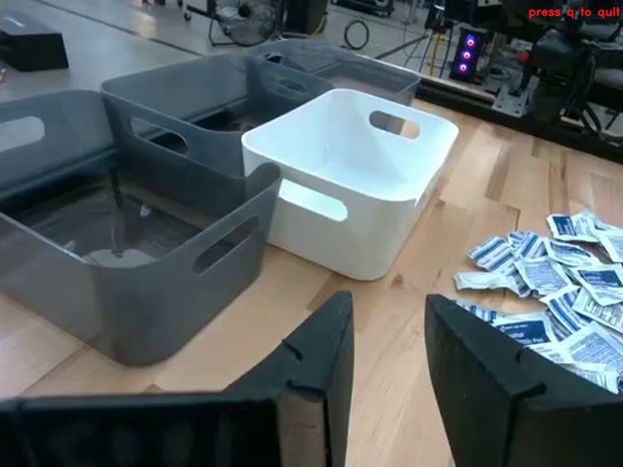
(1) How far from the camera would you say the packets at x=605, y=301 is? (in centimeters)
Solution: The depth is 32.1 cm.
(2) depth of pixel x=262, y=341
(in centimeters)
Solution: Pixel x=262, y=341 sits about 29.0 cm away.
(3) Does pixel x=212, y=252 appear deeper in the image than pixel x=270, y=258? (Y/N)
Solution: N.
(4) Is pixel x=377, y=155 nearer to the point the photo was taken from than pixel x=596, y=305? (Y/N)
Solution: N.
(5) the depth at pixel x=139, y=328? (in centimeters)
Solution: Somewhere near 24.3 cm.
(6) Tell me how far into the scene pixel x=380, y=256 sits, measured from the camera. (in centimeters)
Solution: Around 31.5 cm.
